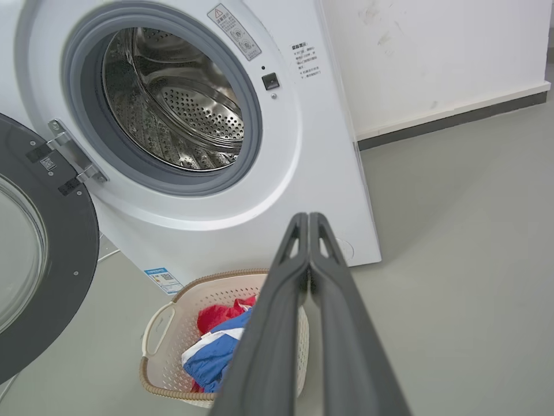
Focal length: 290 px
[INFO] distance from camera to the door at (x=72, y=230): 22 inches.
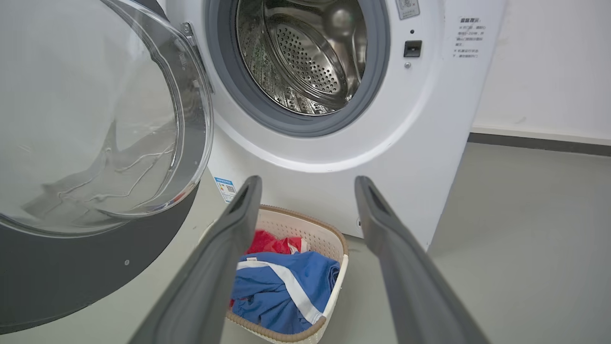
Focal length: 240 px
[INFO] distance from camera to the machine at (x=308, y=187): 22 inches.
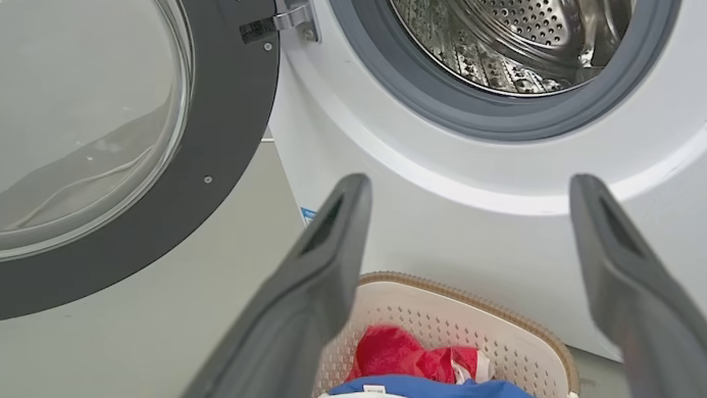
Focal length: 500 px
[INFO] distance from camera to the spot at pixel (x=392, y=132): 23 inches.
